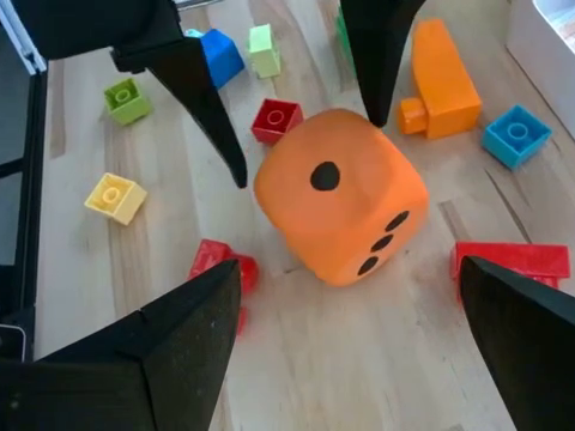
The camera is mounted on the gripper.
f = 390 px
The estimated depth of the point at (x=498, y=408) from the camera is 21.5 centimetres.
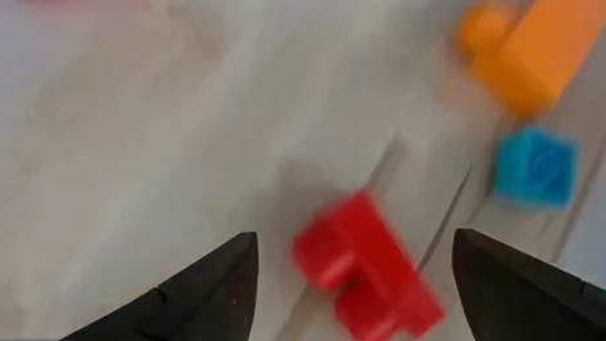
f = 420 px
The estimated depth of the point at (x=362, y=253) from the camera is 16.5 centimetres.
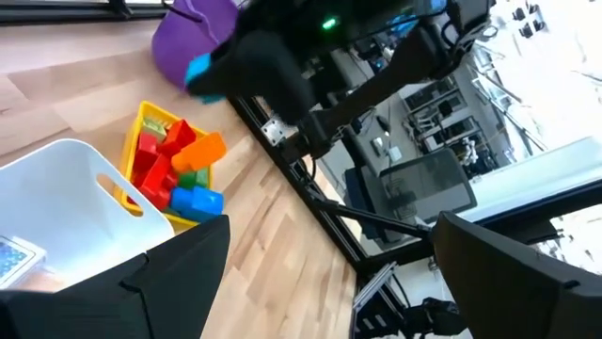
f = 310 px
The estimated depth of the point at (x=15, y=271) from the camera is 22.8 centimetres.
